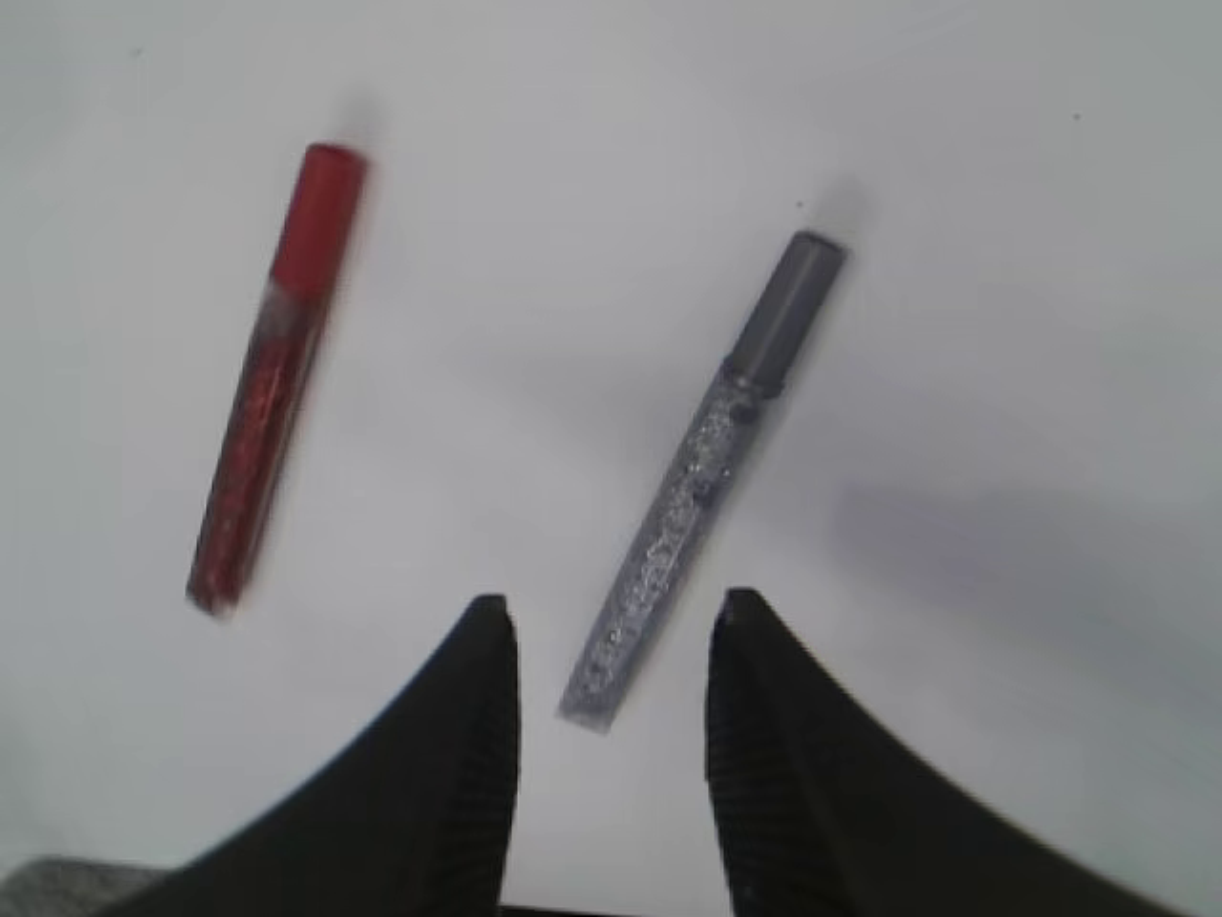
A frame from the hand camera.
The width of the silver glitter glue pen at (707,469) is 14 mm.
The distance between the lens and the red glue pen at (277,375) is 226 mm.
